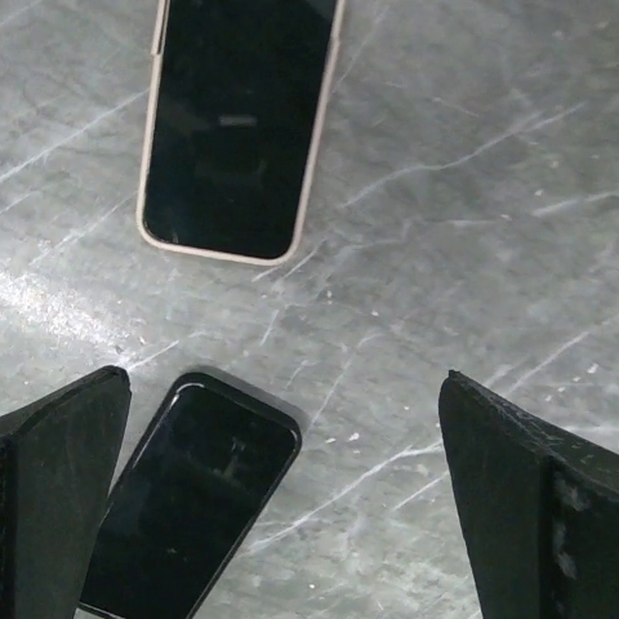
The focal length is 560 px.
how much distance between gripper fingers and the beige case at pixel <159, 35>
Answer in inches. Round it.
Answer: around 7 in
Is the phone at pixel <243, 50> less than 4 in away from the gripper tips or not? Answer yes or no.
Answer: no
